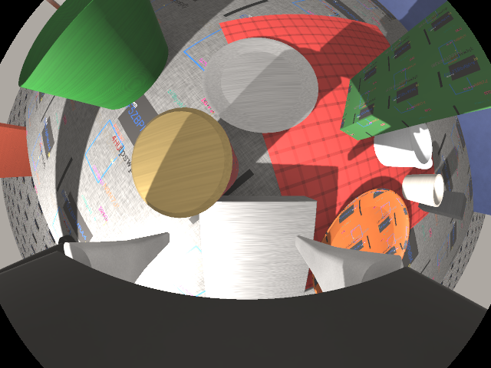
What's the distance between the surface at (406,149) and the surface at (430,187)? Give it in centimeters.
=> ~9.0 cm.
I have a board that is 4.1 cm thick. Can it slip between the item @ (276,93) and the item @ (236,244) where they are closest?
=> Yes.
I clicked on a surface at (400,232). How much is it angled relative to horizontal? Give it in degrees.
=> ~28°.
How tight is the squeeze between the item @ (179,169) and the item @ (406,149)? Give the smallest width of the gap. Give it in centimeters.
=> ~21.0 cm.
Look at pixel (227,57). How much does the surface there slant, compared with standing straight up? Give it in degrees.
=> ~69°.
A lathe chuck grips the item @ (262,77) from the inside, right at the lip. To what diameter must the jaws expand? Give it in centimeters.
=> ~15.1 cm.
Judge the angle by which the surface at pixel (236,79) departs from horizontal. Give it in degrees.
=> ~0°.
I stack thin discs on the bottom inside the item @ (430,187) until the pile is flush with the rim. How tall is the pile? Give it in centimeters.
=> ~7.0 cm.
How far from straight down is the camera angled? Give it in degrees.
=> ~4°.
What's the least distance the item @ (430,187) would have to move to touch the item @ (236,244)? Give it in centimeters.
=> ~20.2 cm.
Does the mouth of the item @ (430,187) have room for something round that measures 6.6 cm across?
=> No.
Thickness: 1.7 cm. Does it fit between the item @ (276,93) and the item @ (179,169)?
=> Yes.
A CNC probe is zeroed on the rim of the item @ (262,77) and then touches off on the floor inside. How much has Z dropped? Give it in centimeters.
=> ~0.9 cm.
